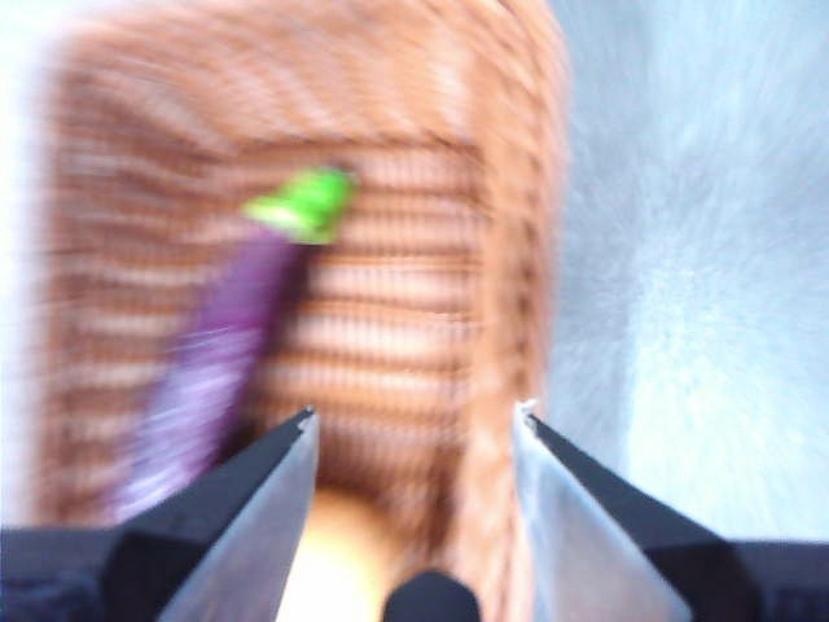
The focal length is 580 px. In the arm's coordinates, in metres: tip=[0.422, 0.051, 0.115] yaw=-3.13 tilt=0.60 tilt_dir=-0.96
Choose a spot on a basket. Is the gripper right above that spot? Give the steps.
Basket: at (390, 259)
Where the gripper would land: (486, 409)
Offset right in the picture ≈ -0.047 m
Offset up in the picture ≈ 0.058 m
Picture right, in the arm's axes = (cos(yaw), sin(yaw)) = (cos(-3.13), sin(-3.13)) = (-1.000, -0.012)
Picture up, in the arm's axes = (-sin(yaw), cos(yaw)) = (0.012, -1.000)
Move = offset right · picture right + offset up · picture up = -0.047 · (-1.000, -0.012) + 0.058 · (0.012, -1.000) = (0.048, -0.057) m
New position = tip + move = (0.422, 0.051) + (0.048, -0.057) = (0.470, -0.006) m
Length of the move = √(0.048² + (-0.057)²) = 0.075 m
Lined up (within 0.02 m)? 0.075 ≥ 0.02, so no
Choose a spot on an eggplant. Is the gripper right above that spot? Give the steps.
Eggplant: at (214, 364)
Where the gripper would land: (486, 409)
Offset right in the picture ≈ -0.097 m
Offset up in the picture ≈ 0.014 m
Picture right, in the arm's axes = (cos(yaw), sin(yaw)) = (cos(-3.13), sin(-3.13)) = (-1.000, -0.012)
Picture up, in the arm's axes = (-sin(yaw), cos(yaw)) = (0.012, -1.000)
Move = offset right · picture right + offset up · picture up = -0.097 · (-1.000, -0.012) + 0.014 · (0.012, -1.000) = (0.097, -0.013) m
New position = tip + move = (0.422, 0.051) + (0.097, -0.013) = (0.519, 0.038) m
Length of the move = √(0.097² + (-0.013)²) = 0.098 m
Lined up (within 0.02 m)? 0.098 ≥ 0.02, so no
